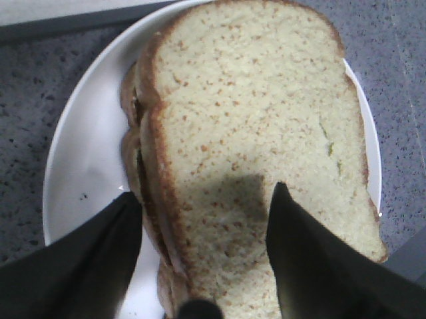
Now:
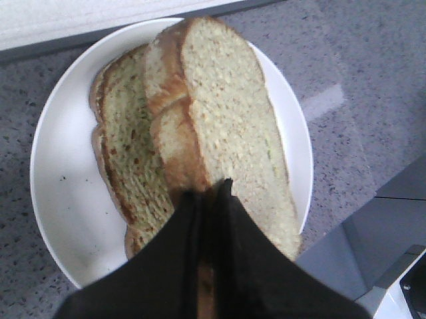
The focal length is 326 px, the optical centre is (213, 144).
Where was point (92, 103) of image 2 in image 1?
[126, 103]
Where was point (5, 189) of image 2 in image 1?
[10, 209]
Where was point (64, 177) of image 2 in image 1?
[85, 196]
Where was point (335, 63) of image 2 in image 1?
[402, 62]
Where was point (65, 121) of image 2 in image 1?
[91, 123]
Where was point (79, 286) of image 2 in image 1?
out of view
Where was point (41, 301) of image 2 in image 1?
out of view
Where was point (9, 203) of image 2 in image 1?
[14, 228]
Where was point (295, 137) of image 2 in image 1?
hidden
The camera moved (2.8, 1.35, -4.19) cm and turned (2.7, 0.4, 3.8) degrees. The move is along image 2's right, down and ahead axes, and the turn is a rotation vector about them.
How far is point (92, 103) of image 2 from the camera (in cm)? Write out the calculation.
Same point in image 1: (126, 103)
Lens distortion: small
Corrected for the turn = (126, 103) rotated by (-2.7, -0.4, -3.8) degrees = (122, 124)
Disparity in x = 122 - 92 = 30 px
Pixels from centre = 122 - 213 = -91 px
Depth = (focal length * move right - pixels from centre * move ahead) / disparity = (326 * 2.8 - (-91) * (-4.19)) / 30 = (912.8 - 381.29) / 30 = 531.51 / 30 = 17.7 cm
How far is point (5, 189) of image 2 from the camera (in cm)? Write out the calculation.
Same point in image 1: (10, 209)
Lens distortion: small
Corrected for the turn = (10, 209) rotated by (-2.7, -0.4, -3.8) degrees = (10, 239)
Disparity in y = 239 - 189 = 50 px
Pixels from centre = 239 - 144 = 95 px
Depth = (focal length * move down - pixels from centre * move ahead) / disparity = (326 * 1.35 - 95 * (-4.19)) / 50 = (440.1 - (-398.05)) / 50 = 838.15 / 50 = 16.8 cm
